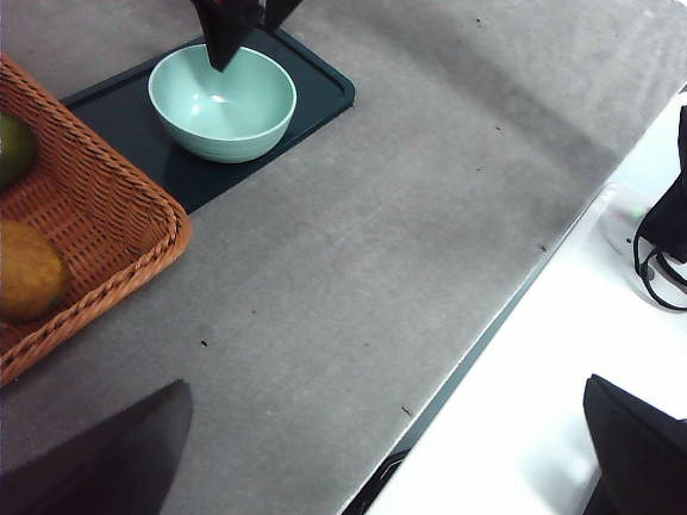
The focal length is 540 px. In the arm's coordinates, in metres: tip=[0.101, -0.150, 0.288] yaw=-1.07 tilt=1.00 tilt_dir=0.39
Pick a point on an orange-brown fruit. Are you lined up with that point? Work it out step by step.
Orange-brown fruit: pixel (24, 267)
Spot straight below the gripper: below the image
Offset right in the image ≈ -0.202 m
Offset up in the image ≈ 0.154 m
Image right, in the arm's axes = (cos(yaw), sin(yaw)) = (cos(-1.07), sin(-1.07)) = (0.480, -0.877)
Image up, in the arm's axes = (-sin(yaw), cos(yaw)) = (0.877, 0.480)
Move = offset right × image right + offset up × image up = -0.202 × (0.480, -0.877) + 0.154 × (0.877, 0.480) = (0.038, 0.251) m
Goal = tip + move = (0.101, -0.150) + (0.038, 0.251) = (0.139, 0.101) m
Distance to move = √(0.038² + 0.251²) = 0.254 m
Lined up (within 0.02 m)? 0.254 ≥ 0.02, so no
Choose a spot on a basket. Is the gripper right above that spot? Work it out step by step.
Basket: pixel (97, 213)
Spot straight below the gripper: below the image
Offset right in the image ≈ -0.189 m
Offset up in the image ≈ 0.229 m
Image right, in the arm's axes = (cos(yaw), sin(yaw)) = (cos(-1.07), sin(-1.07)) = (0.480, -0.877)
Image up, in the arm's axes = (-sin(yaw), cos(yaw)) = (0.877, 0.480)
Move = offset right × image right + offset up × image up = -0.189 × (0.480, -0.877) + 0.229 × (0.877, 0.480) = (0.110, 0.276) m
Goal = tip + move = (0.101, -0.150) + (0.110, 0.276) = (0.211, 0.126) m
Distance to move = √(0.110² + 0.276²) = 0.297 m
Lined up (within 0.02 m)? 0.297 ≥ 0.02, so no
